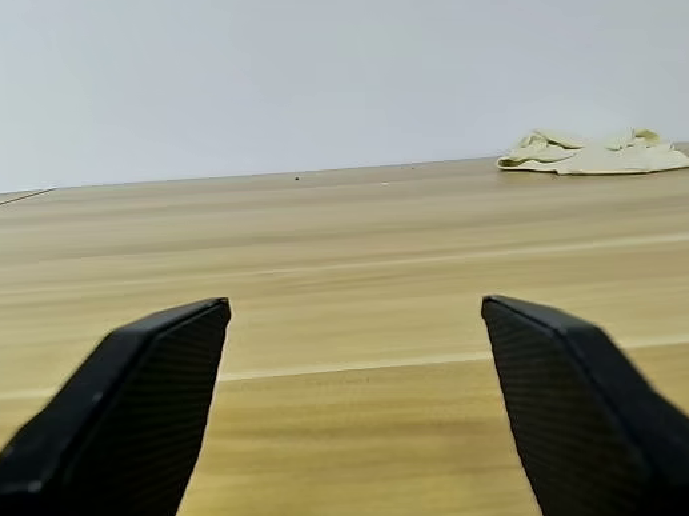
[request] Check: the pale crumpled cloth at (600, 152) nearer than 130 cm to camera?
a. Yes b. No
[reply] a
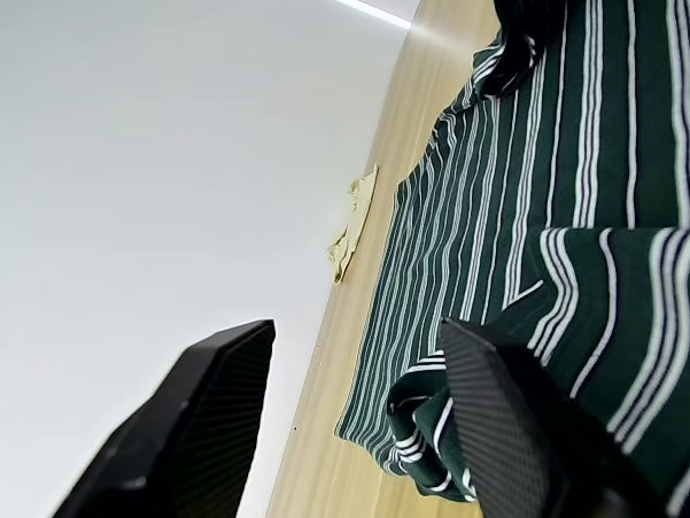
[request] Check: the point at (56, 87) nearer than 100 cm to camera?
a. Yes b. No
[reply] a
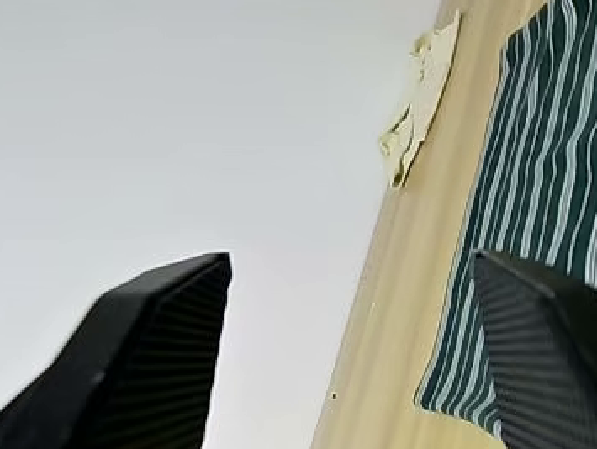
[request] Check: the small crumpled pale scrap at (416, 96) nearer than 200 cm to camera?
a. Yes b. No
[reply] a
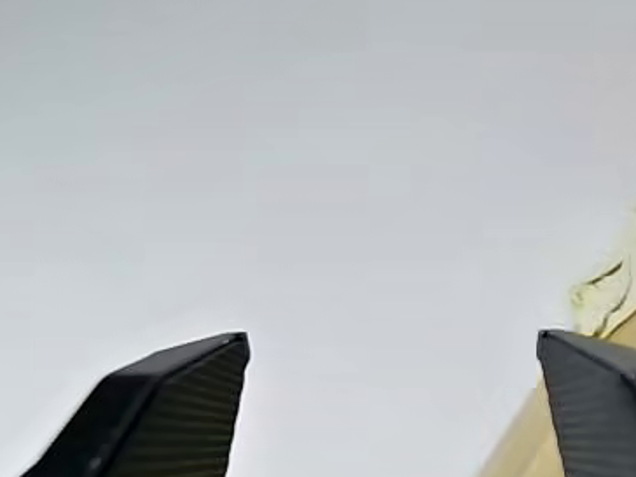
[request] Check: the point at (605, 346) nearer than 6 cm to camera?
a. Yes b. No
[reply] b
